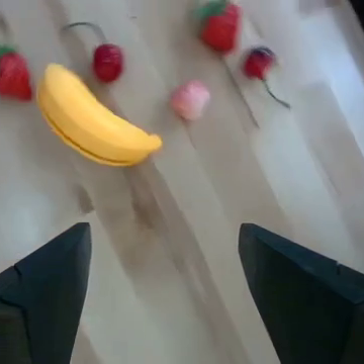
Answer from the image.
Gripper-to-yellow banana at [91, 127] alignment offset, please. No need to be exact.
0.04 m left, 0.01 m up

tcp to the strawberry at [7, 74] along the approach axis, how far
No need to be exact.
0.13 m

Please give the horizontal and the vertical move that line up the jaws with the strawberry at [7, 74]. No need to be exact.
0.10 m left, 0.05 m up

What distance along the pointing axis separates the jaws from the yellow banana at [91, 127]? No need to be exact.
0.12 m

